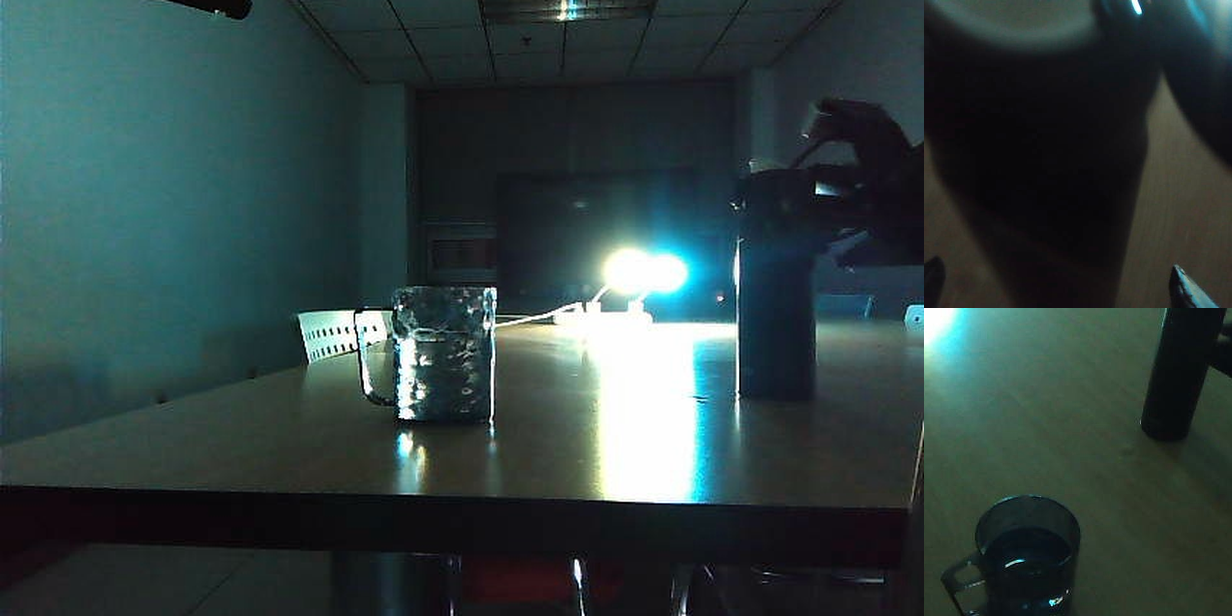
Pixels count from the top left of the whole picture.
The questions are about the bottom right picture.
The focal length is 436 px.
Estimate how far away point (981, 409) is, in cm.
55.4
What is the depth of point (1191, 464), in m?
0.531
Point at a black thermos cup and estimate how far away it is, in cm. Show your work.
Pixel: (1177, 370)
Endpoints: (1154, 358), (1207, 369)
Apparent size = sqrt((1207 - 1154)^2 + (369 - 358)^2) = 54 px
True size ≈ 6.0 cm
Depth = focal length * true size / apparent size = 436 * 6.0 / 54 = 48.4 cm
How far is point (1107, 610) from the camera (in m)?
0.393
